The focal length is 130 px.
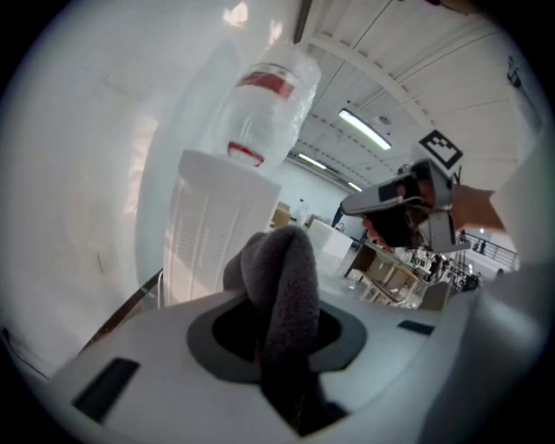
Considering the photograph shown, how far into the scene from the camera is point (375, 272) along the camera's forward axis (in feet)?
5.610

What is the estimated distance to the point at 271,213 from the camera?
320mm

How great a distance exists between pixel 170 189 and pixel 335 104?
2842mm

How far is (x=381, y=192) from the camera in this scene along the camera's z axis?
0.133 meters

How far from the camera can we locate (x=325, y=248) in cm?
301.9

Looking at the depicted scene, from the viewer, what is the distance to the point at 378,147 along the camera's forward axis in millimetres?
2358

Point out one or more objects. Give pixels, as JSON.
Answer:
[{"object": "cloth", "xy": [282, 290]}]

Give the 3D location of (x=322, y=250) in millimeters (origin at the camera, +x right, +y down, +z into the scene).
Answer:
(1087, 704, 3034)

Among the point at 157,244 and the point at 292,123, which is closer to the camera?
the point at 292,123

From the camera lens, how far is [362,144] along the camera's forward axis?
8.446 feet

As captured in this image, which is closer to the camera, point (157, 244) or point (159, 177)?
point (159, 177)

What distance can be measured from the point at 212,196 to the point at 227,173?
2.66 inches

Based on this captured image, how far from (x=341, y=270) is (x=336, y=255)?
0.883 metres

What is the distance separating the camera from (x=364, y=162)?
330.2 centimetres

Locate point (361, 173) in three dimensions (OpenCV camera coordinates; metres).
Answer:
(3.035, -1.718, 4.109)

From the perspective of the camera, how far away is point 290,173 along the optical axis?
491.4 centimetres

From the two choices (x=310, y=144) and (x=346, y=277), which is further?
(x=310, y=144)

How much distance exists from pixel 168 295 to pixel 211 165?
1.587 feet
